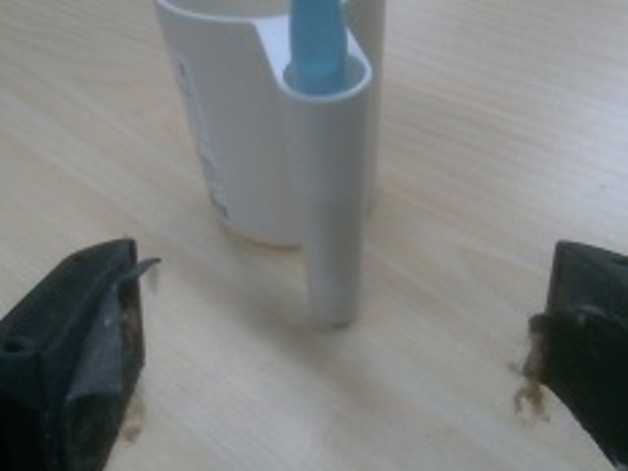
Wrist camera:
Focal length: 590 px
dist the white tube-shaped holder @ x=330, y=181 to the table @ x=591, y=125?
17.9 centimeters.

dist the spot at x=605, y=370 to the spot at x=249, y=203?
14.8 centimeters.

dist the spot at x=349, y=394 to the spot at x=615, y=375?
11.7 centimeters.

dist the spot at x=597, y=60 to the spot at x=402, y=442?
23.4 centimeters.

